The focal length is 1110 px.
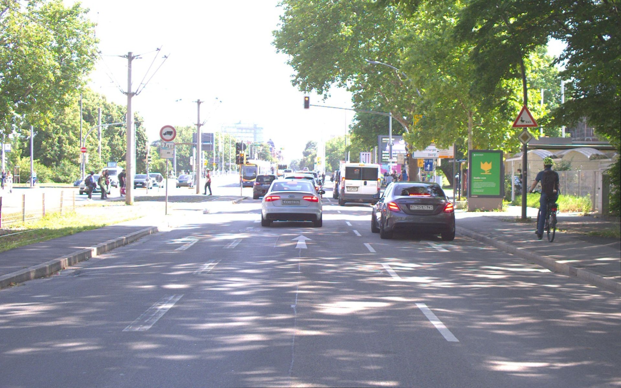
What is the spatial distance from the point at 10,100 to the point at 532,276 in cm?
6095

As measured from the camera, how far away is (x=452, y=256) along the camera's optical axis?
22.0 metres

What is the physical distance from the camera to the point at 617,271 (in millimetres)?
17780

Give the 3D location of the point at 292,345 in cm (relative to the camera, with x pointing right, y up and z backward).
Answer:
(-14, -139, -999)

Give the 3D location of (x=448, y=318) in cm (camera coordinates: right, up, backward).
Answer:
(155, -142, -1227)

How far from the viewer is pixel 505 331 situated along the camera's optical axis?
11.5 m

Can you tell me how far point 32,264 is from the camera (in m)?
18.3

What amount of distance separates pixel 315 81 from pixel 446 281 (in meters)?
54.2

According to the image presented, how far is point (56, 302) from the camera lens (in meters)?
13.5

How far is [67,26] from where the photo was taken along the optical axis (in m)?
78.6

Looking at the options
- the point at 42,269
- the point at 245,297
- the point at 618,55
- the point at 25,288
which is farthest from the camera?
the point at 618,55

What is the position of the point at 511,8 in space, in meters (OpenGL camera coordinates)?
(6.92, 6.16, -37.77)

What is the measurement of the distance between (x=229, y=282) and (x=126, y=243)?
911 centimetres

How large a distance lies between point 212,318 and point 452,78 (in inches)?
1354

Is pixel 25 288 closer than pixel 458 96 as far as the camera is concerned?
Yes

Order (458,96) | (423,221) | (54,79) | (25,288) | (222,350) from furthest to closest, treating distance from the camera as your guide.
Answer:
(54,79) → (458,96) → (423,221) → (25,288) → (222,350)

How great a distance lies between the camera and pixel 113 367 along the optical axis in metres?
8.76

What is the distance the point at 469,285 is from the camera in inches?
633

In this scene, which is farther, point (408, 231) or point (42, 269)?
point (408, 231)

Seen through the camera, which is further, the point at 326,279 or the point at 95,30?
the point at 95,30

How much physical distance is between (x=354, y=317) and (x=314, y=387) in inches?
162

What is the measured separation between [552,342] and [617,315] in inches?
107

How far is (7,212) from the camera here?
98.7ft
